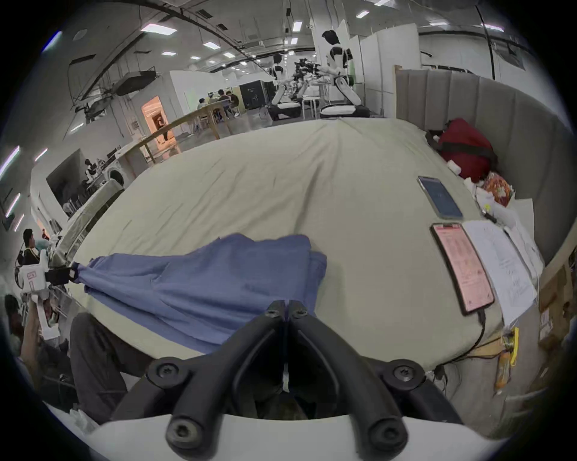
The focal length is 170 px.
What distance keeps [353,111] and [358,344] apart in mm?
2506

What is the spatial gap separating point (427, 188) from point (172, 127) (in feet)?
7.592

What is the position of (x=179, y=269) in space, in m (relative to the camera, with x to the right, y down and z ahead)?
(-0.175, 0.063, 0.233)

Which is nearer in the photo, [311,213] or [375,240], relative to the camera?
[375,240]

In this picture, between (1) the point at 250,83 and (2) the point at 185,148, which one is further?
(1) the point at 250,83

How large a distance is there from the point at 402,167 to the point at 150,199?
2.869 feet

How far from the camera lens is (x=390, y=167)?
375mm

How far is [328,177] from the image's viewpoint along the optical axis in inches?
14.76

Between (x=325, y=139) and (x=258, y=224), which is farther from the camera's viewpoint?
(x=325, y=139)

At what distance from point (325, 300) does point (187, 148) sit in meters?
5.451

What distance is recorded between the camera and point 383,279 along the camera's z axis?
0.194m

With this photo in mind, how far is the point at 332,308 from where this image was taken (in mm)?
184

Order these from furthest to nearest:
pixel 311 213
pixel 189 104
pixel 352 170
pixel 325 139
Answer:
pixel 189 104 → pixel 325 139 → pixel 352 170 → pixel 311 213

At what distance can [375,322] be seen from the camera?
161 mm

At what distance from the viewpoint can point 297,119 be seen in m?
2.984

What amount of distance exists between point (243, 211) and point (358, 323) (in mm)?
285

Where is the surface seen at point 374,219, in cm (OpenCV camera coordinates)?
(14.6, -1.8, 26.6)

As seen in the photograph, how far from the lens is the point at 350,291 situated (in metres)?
0.194

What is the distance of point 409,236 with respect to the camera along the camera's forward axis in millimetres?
229

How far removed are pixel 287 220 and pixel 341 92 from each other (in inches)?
99.80

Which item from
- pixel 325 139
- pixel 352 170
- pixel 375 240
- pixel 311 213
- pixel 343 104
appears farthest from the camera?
pixel 343 104

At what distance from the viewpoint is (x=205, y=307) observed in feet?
0.560

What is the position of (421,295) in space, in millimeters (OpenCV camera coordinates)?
(171, 83, 166)
